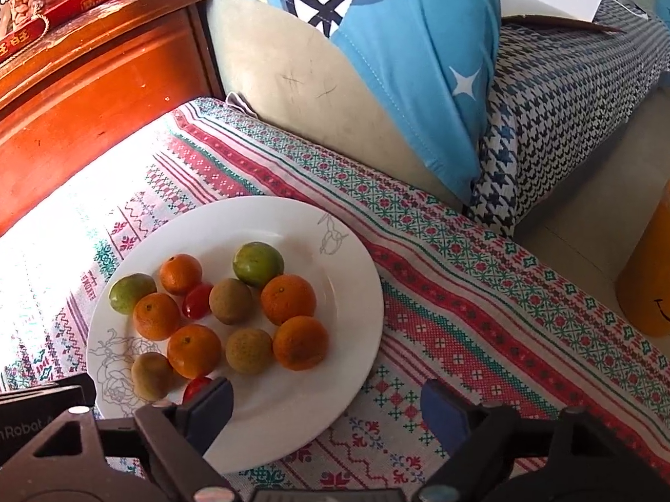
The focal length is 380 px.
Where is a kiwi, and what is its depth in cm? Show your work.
Location: (230, 298)
Edges: (210, 309), (251, 294)
Size in pixels = √((251 - 210)² + (309 - 294)²) = 44 px
True size ≈ 2.7 cm
Depth = focal length × true size / size in pixels = 380 × 2.7 / 44 = 23.3 cm
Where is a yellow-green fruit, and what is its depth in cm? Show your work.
Location: (250, 356)
Edges: (225, 351), (272, 351)
Size in pixels = 272 - 225 = 47 px
True size ≈ 2.6 cm
Depth = focal length × true size / size in pixels = 380 × 2.6 / 47 = 21.0 cm
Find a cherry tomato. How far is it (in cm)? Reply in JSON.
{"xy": [196, 303], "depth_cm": 23.4}
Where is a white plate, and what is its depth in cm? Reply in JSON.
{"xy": [281, 407], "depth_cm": 20.1}
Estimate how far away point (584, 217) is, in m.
0.648
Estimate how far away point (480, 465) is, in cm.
6.4
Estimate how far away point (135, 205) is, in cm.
31.9
